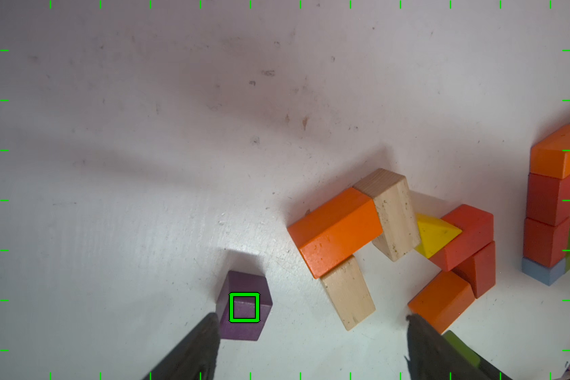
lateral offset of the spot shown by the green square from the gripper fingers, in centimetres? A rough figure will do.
Maybe 4 cm to the left.
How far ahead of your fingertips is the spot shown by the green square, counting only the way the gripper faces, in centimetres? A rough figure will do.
Something like 4 cm.
